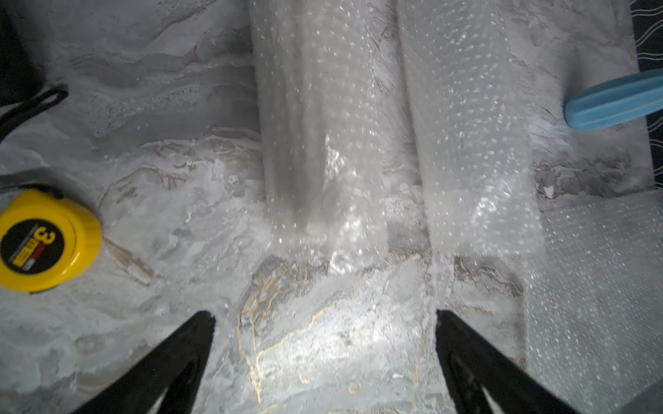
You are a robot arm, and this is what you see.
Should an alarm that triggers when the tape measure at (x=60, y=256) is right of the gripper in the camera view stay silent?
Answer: Yes
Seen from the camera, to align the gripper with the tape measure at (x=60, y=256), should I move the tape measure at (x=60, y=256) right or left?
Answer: Right
